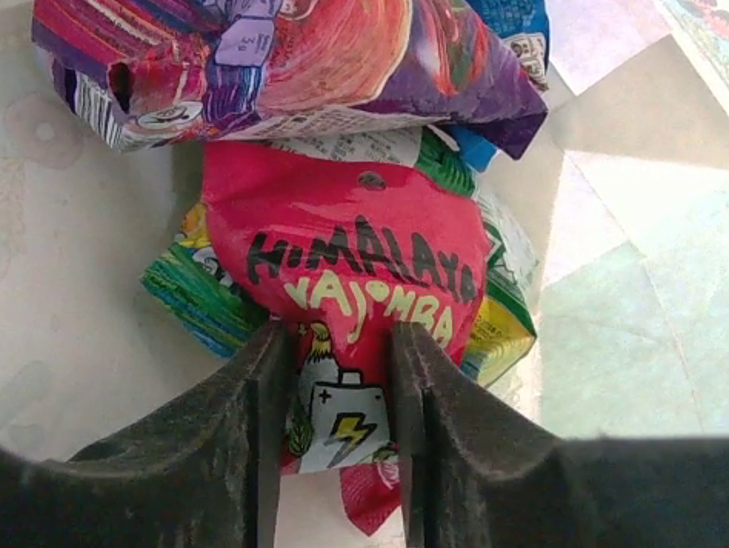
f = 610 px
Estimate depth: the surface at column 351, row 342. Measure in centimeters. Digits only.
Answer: 13
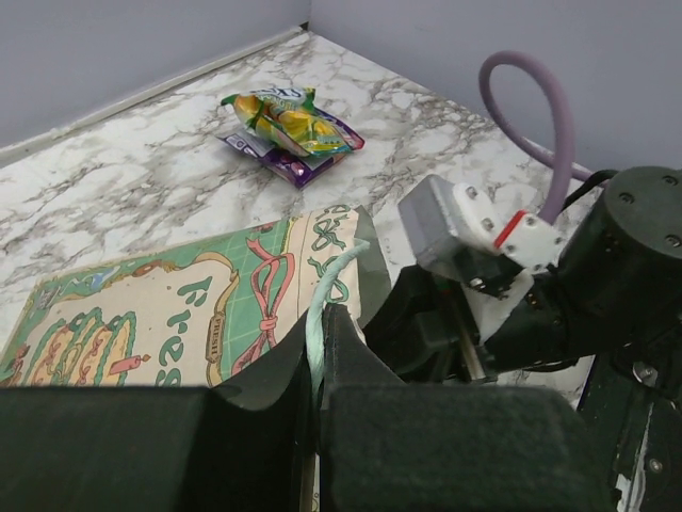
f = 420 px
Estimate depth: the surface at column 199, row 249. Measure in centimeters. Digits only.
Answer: 25
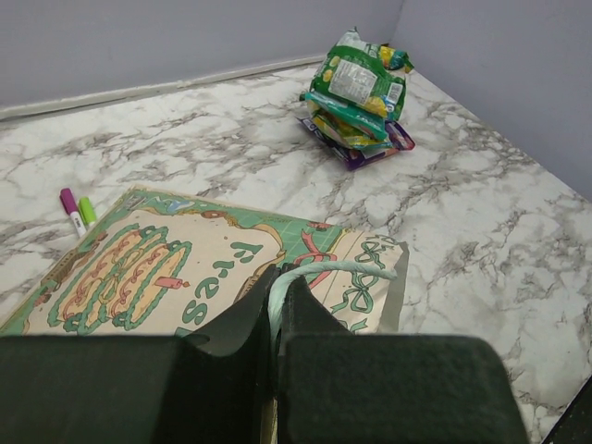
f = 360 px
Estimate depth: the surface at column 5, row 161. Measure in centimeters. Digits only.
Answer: 47
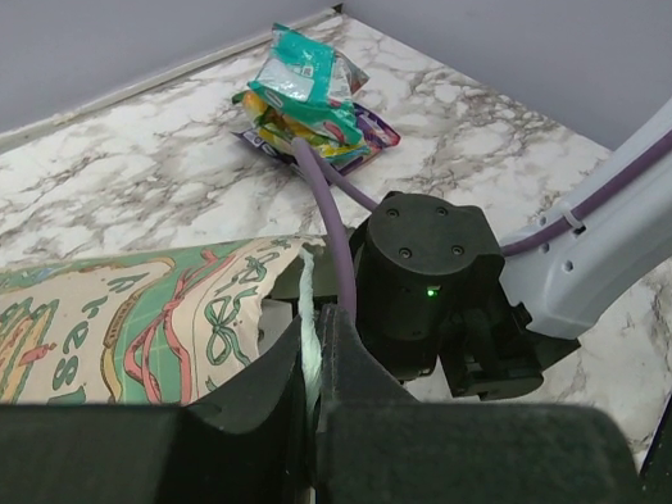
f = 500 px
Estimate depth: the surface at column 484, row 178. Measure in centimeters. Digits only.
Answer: 64
